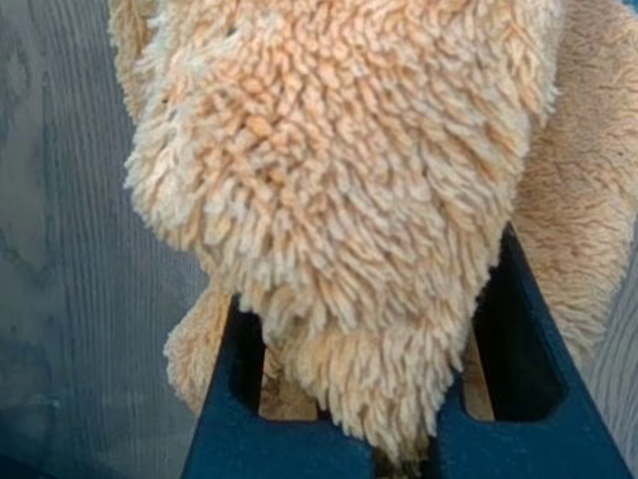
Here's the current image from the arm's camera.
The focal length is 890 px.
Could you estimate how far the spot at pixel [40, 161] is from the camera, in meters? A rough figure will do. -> 0.45
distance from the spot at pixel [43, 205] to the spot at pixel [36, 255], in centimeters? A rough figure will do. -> 3
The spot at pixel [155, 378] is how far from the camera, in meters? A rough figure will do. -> 0.52
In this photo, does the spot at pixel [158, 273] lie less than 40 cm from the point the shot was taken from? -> No.
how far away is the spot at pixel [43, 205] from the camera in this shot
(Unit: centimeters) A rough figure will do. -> 47
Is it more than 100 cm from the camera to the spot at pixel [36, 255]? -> No.
